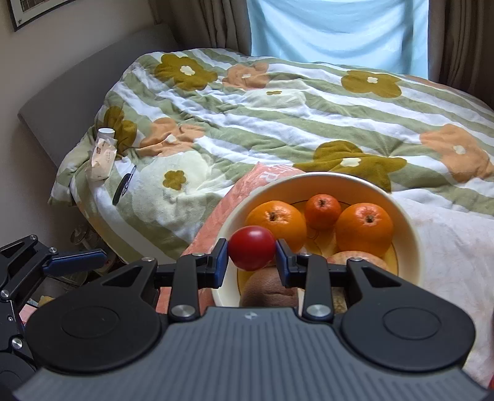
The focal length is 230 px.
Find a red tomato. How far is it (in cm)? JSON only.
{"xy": [253, 244], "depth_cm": 13.1}
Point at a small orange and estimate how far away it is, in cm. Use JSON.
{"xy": [277, 216], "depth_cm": 20.0}
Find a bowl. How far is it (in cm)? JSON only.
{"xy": [350, 190], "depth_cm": 23.4}
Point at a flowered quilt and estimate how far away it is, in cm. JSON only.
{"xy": [196, 117], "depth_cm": 85.8}
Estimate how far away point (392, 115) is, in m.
0.64
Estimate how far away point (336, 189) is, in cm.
24.1
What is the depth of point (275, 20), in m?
1.14
